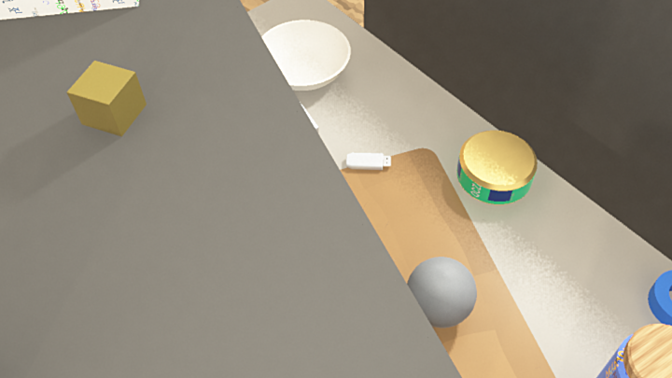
1. Could you estimate how far the spot at (650, 308) is from the camera? Answer in a sentence.
From the lens, the spot at (650, 308) is about 67 cm away.
2. Could you estimate how far the spot at (215, 100) is from the camera? Answer in a sentence.
From the lens, the spot at (215, 100) is about 39 cm away.
3. Could you estimate how far the cube at (107, 98) is from the camera? Answer in a sentence.
From the lens, the cube at (107, 98) is about 35 cm away.
4. Could you estimate how far the can at (497, 167) is from the camera? Answer in a sentence.
From the lens, the can at (497, 167) is about 73 cm away.
5. Could you estimate how far the spot at (304, 49) is from the camera? Answer in a sentence.
From the lens, the spot at (304, 49) is about 89 cm away.
